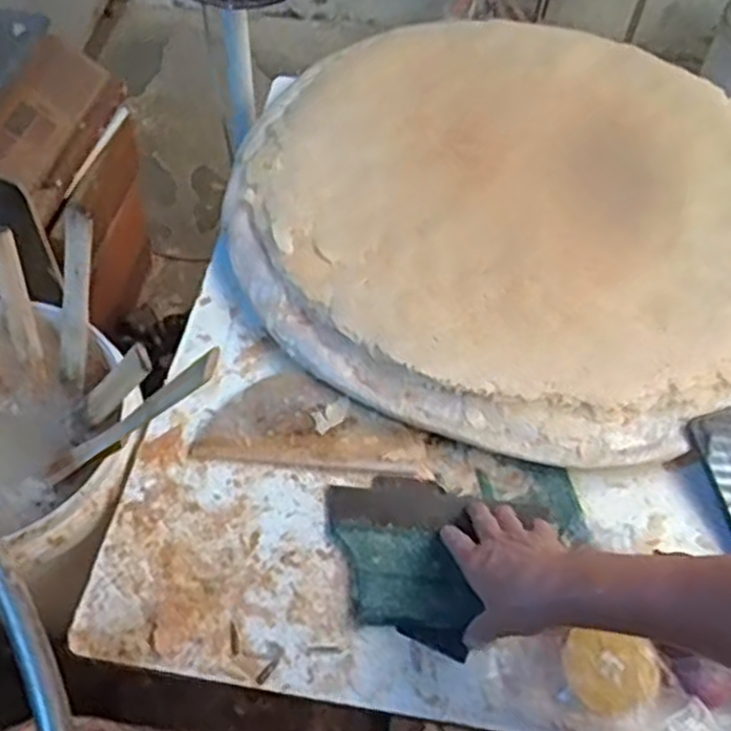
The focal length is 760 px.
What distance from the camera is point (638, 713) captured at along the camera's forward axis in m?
0.575

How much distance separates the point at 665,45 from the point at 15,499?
2.148 m

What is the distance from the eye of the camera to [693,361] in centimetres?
74.6

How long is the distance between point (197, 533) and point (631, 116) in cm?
68.8

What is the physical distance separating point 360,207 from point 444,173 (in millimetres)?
114

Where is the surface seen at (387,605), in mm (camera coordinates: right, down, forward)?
(18, 201, 647)

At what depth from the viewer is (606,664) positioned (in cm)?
59.6

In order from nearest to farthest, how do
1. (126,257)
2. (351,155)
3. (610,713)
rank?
(610,713), (351,155), (126,257)

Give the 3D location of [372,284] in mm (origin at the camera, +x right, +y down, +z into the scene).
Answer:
(7, -85, 787)

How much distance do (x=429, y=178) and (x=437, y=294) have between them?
0.589ft

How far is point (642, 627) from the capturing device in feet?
1.657

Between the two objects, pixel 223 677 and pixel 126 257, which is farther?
pixel 126 257

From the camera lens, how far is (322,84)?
38.12 inches

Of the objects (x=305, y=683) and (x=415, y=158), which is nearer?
(x=305, y=683)

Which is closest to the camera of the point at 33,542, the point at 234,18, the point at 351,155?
the point at 33,542

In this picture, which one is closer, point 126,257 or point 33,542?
point 33,542

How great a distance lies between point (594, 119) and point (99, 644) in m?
0.765

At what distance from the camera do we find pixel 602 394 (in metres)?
0.729

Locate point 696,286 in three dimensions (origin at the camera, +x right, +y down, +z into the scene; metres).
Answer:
(0.342, -0.082, 0.785)

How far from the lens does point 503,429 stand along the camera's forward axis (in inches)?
28.78

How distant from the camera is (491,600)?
0.575 m

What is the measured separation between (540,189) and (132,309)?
0.998m

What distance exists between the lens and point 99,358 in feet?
2.745
